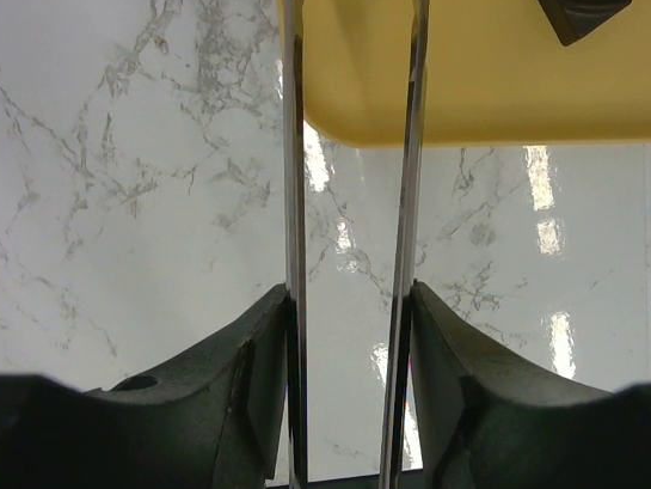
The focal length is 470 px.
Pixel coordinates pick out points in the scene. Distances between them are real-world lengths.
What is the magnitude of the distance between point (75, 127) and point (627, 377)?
331 millimetres

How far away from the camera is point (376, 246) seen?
0.246 m

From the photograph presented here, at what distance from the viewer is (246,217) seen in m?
0.247

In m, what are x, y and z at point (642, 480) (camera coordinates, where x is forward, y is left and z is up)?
(0.033, -0.023, -0.017)

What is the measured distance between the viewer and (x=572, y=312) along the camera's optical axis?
249 mm

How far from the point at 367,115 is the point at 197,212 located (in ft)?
0.337

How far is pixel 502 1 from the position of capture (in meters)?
0.184

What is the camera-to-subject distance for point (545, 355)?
0.867ft

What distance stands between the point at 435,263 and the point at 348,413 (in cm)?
12.2

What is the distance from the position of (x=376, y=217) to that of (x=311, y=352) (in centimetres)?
9.7

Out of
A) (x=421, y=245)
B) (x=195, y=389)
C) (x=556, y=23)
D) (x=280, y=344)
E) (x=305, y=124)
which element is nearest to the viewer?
(x=195, y=389)

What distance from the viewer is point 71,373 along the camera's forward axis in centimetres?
31.6

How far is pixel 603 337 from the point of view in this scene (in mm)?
254

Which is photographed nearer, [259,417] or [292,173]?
[259,417]

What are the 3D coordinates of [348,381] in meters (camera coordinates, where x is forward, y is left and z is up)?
(0.291, -0.014, -0.085)

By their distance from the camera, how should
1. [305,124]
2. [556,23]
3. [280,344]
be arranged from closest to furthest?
[280,344]
[556,23]
[305,124]

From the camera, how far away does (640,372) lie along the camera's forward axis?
0.859 ft

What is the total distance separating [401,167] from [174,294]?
0.490 feet

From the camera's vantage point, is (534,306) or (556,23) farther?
(534,306)

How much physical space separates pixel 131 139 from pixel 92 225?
5.8cm

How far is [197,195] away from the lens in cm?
24.5

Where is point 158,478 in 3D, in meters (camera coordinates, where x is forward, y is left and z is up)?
(0.055, 0.019, -0.027)

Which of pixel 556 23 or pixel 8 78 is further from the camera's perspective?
pixel 8 78
